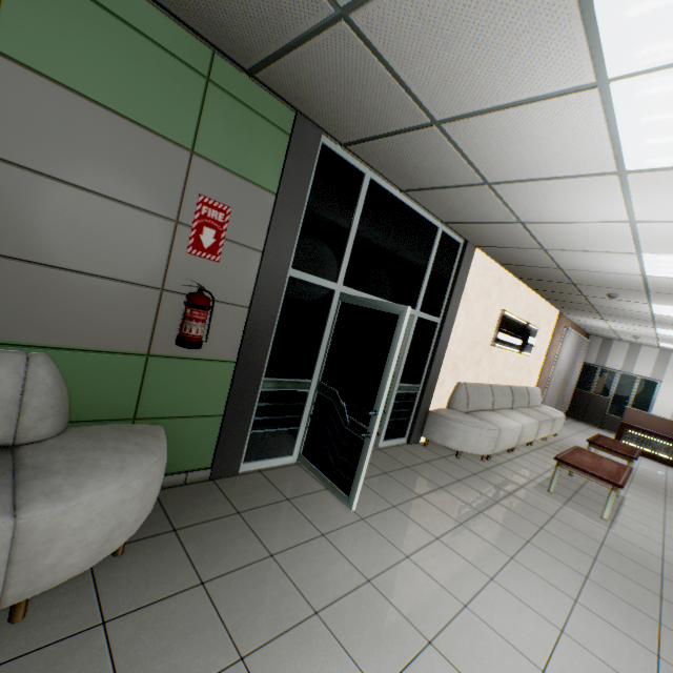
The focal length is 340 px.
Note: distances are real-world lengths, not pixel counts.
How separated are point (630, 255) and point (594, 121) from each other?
2.75 metres

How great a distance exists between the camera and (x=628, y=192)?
273cm

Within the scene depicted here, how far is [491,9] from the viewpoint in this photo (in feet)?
5.04

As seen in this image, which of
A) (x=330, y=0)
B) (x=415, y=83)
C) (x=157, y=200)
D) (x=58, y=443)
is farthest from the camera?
(x=157, y=200)

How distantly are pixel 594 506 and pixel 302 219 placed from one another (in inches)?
221

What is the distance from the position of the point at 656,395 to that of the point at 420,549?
13.5 m

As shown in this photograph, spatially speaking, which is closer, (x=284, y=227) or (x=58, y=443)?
(x=58, y=443)

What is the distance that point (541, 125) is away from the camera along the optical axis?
86.7 inches

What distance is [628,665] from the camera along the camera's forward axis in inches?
88.3

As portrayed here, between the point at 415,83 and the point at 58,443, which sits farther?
the point at 415,83

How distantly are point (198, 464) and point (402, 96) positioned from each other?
3.30 m

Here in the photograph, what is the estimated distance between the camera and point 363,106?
8.18ft

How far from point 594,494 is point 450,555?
3963mm

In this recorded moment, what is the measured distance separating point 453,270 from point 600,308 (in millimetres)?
4730

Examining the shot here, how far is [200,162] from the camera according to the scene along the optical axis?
2430mm

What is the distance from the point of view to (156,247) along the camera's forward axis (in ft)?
7.77

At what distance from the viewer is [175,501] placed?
2.67m

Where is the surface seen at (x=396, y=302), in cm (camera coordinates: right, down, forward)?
(80, -45, 444)

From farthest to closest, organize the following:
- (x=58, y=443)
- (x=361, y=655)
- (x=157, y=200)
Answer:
(x=157, y=200)
(x=58, y=443)
(x=361, y=655)

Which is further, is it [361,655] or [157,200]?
[157,200]

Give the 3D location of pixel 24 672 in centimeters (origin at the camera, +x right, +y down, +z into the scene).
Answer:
(-130, 141, 141)

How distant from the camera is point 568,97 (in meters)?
1.91

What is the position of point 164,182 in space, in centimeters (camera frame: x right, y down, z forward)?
(-118, -106, 231)
